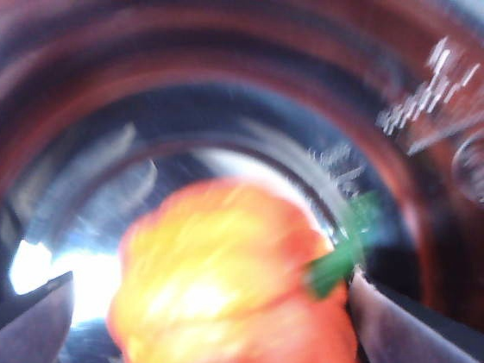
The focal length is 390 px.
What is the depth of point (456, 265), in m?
0.138
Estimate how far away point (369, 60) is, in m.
0.133
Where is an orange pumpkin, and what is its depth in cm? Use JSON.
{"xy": [212, 303], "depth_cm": 9.6}
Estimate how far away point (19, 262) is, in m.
0.161
